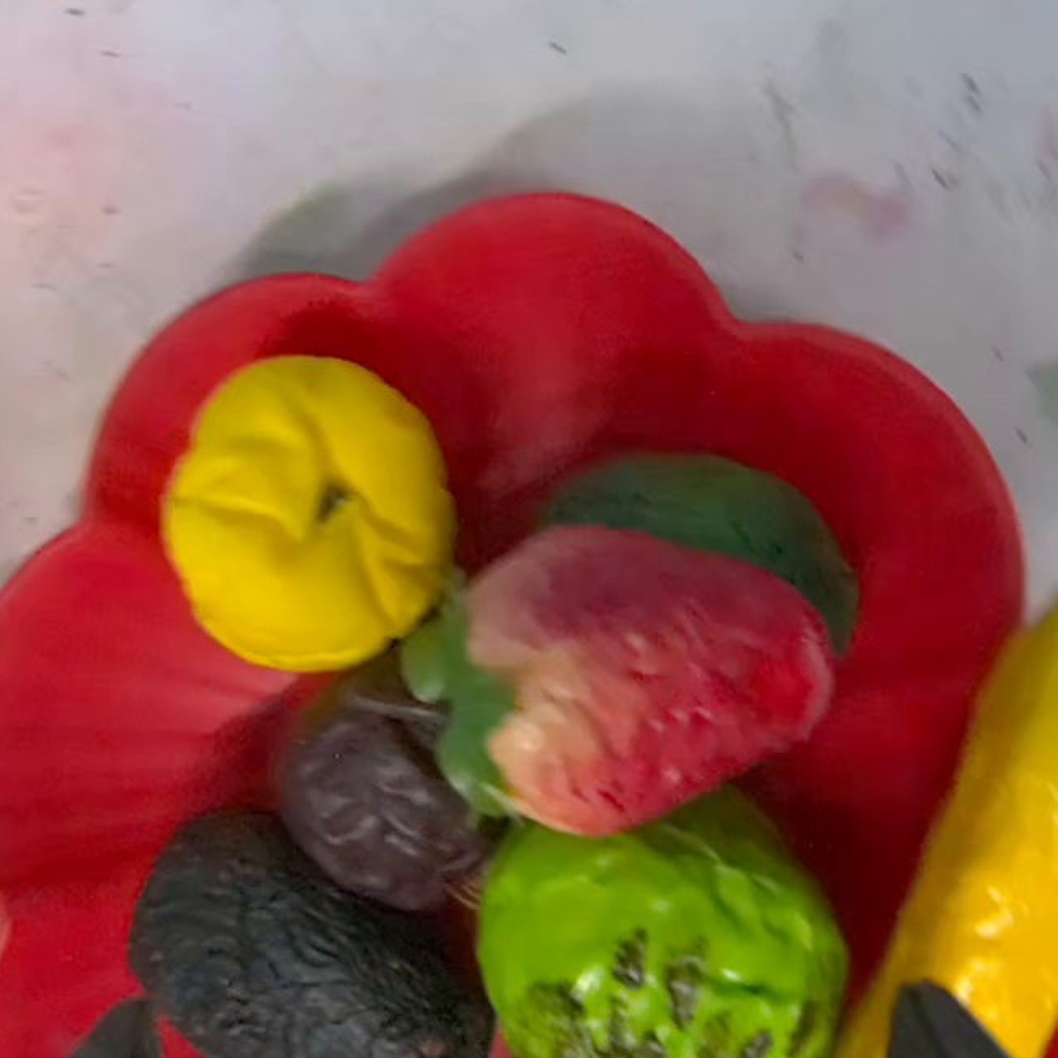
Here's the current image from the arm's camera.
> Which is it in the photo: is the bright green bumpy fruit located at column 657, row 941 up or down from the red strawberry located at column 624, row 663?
down
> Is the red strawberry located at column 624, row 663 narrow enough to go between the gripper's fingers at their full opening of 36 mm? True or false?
False.
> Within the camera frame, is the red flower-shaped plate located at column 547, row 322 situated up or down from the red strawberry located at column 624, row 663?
up
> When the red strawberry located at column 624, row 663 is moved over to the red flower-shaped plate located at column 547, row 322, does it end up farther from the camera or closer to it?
farther
